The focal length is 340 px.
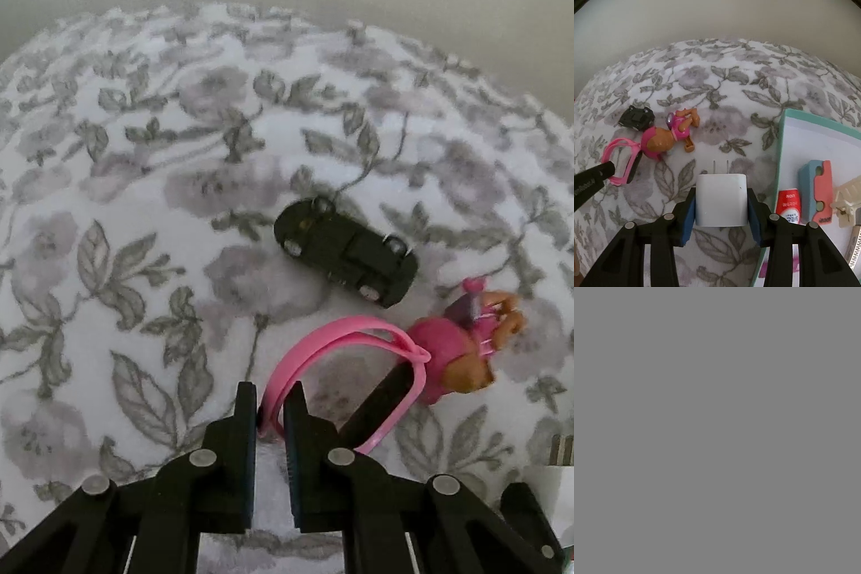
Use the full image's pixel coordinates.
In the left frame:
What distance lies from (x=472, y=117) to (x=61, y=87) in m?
0.425

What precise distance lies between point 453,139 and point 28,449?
14.48 inches

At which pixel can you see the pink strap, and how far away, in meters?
[322, 350], 0.119 meters

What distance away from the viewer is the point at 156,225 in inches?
7.84

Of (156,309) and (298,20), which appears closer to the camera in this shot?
(156,309)

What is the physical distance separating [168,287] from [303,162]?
116 mm

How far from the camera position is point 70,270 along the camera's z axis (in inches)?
7.45

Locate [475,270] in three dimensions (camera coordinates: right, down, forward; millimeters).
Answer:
(116, -11, 187)

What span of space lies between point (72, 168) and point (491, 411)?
0.336 meters

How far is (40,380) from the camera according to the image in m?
0.163

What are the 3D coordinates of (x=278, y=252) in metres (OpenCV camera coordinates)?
(-0.005, -0.019, 0.192)

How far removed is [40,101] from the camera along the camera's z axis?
10.73 inches

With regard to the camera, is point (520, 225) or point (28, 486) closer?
point (28, 486)

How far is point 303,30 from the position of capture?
0.966 ft

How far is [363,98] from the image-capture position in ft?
0.807

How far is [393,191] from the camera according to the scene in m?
0.208

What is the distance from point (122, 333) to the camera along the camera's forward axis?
0.175m

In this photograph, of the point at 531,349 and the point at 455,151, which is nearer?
the point at 531,349
